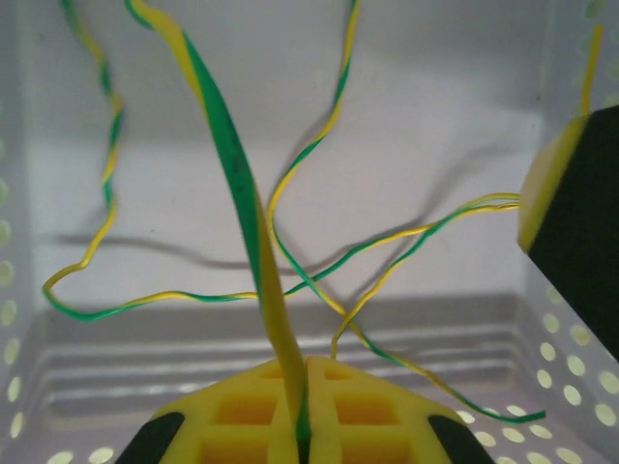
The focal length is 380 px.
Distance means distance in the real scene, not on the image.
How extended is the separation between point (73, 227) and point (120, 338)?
5.2 cm

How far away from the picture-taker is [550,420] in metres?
0.180

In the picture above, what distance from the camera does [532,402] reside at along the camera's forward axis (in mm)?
192

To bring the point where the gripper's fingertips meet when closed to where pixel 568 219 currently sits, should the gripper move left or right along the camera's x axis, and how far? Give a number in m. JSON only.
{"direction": "right", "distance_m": 0.059}

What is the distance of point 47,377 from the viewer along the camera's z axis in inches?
6.32

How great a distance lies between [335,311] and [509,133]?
12.4 cm

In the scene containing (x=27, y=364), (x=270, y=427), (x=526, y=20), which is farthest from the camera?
(x=526, y=20)

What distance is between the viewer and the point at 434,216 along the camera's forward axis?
0.614 feet

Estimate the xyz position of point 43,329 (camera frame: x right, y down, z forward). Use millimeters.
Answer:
(-108, 39, 157)

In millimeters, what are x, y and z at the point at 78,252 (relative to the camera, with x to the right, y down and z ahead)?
(-93, 7, 156)

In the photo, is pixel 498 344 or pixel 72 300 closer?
pixel 72 300

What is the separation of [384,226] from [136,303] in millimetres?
117

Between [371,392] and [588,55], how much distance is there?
186 millimetres

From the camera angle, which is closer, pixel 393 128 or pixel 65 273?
pixel 65 273

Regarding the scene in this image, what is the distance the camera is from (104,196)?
15.5 centimetres

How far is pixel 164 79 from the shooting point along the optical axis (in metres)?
0.153

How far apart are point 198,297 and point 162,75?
94 mm

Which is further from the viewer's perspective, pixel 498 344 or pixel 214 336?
pixel 498 344

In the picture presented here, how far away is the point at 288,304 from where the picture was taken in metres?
0.179

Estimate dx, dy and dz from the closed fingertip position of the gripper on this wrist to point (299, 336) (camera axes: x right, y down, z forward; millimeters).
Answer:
(-3, 14, 89)

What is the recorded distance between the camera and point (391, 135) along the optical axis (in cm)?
17.7

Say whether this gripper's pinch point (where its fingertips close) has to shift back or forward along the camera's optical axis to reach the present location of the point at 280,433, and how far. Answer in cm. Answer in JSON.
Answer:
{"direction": "back", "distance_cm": 3.5}

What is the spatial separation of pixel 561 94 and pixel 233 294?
0.182 meters

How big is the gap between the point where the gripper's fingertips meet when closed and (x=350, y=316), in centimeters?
9.4

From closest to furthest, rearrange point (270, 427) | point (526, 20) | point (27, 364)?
1. point (270, 427)
2. point (27, 364)
3. point (526, 20)

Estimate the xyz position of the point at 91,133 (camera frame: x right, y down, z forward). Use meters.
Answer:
(-0.084, -0.040, 0.150)

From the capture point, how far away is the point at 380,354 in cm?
19.1
